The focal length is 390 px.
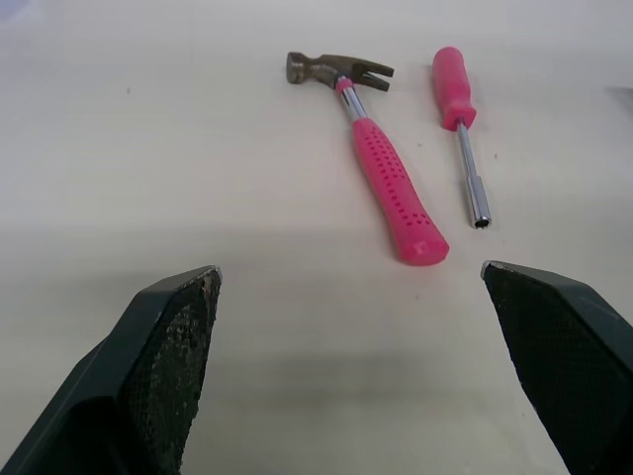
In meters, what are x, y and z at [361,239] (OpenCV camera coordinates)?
(0.018, 0.001, 0.173)

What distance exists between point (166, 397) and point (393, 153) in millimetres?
159

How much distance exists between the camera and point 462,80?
0.782ft

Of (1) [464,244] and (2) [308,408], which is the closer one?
(2) [308,408]

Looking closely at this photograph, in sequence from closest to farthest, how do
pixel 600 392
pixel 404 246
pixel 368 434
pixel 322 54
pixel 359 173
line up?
pixel 600 392 → pixel 368 434 → pixel 404 246 → pixel 359 173 → pixel 322 54

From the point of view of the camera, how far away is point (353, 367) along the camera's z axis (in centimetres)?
13.0

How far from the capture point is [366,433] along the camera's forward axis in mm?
117

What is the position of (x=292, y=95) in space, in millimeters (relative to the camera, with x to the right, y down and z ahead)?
(-17, -86, 235)

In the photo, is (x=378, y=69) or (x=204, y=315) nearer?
(x=204, y=315)

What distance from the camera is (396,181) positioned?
0.182 metres

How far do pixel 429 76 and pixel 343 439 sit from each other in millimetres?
241

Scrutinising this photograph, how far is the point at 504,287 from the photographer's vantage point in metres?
0.093

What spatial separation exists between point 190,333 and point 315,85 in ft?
0.678

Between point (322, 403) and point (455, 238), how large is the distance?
96 millimetres

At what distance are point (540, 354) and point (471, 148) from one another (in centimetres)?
16.1

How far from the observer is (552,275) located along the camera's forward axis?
0.265 feet

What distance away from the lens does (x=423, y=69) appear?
275 millimetres

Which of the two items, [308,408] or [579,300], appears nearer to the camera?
[579,300]

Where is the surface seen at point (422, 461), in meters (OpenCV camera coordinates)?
(0.029, 0.064, 0.112)

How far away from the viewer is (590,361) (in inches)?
2.52

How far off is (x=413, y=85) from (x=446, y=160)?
7.6 centimetres

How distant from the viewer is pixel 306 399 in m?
0.120

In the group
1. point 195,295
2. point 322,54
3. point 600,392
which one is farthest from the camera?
point 322,54
